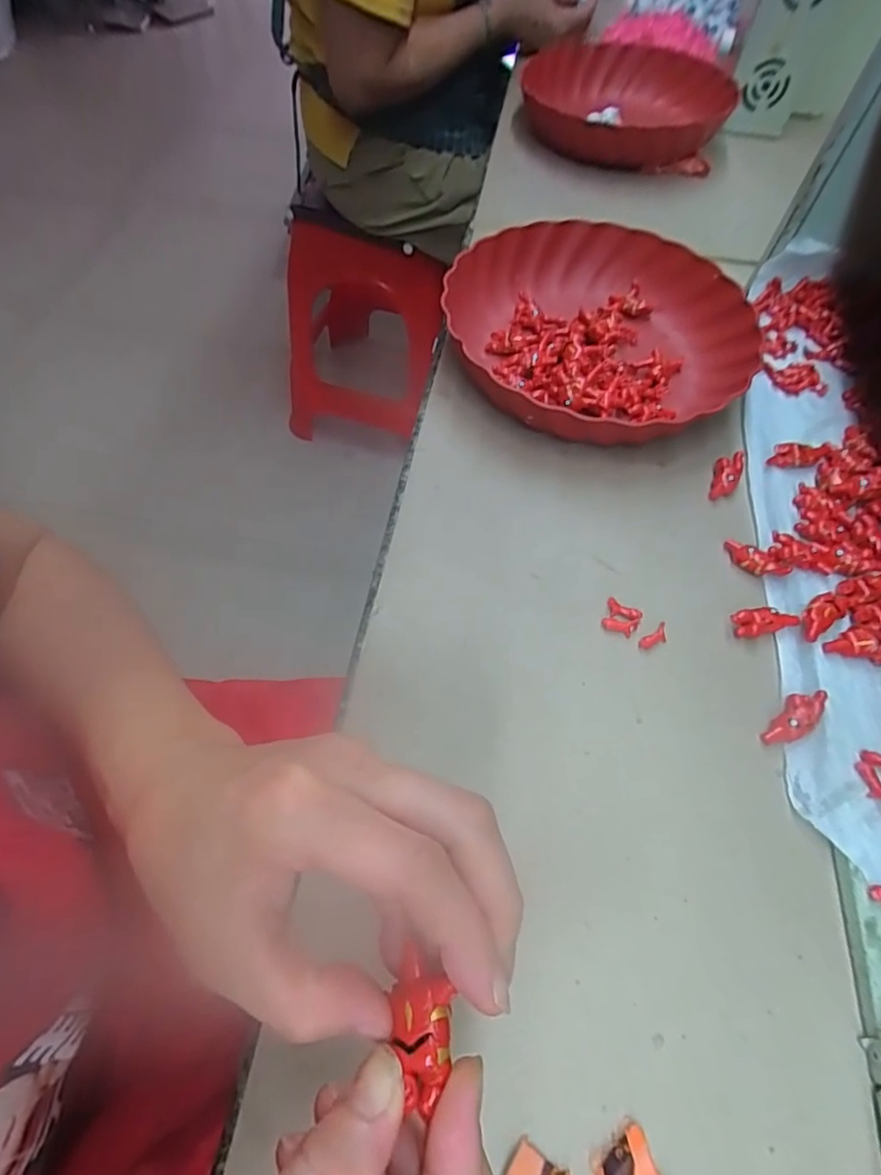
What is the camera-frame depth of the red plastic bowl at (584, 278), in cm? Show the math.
Edge pixels: (447, 332), (759, 332)
Physical size across the view ≈ 25.3 cm
Size in pixels = 759 - 447 = 312 px
Focal length ≈ 580 px
Depth = focal length * physical size / size in pixels = 580 * 25.3 / 312 = 47.0 cm
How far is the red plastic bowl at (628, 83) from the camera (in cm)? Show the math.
Edge pixels: (520, 78), (736, 105)
Physical size across the view ≈ 25.5 cm
Size in pixels = sqrt((736 - 520)^2 + (105 - 78)^2) = 218 px
Depth = focal length * physical size / size in pixels = 580 * 25.5 / 218 = 67.8 cm
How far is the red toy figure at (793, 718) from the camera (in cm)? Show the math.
Edge pixels: (762, 742), (825, 692)
Physical size across the view ≈ 4.6 cm
Size in pixels = sqrt((825 - 762)^2 + (742 - 692)^2) = 80 px
Depth = focal length * physical size / size in pixels = 580 * 4.6 / 80 = 33.4 cm
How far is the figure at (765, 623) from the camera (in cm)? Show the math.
Edge pixels: (731, 627), (798, 616)
Physical size across the view ≈ 4.3 cm
Size in pixels = sqrt((798 - 731)^2 + (627 - 616)^2) = 68 px
Depth = focal length * physical size / size in pixels = 580 * 4.3 / 68 = 36.7 cm
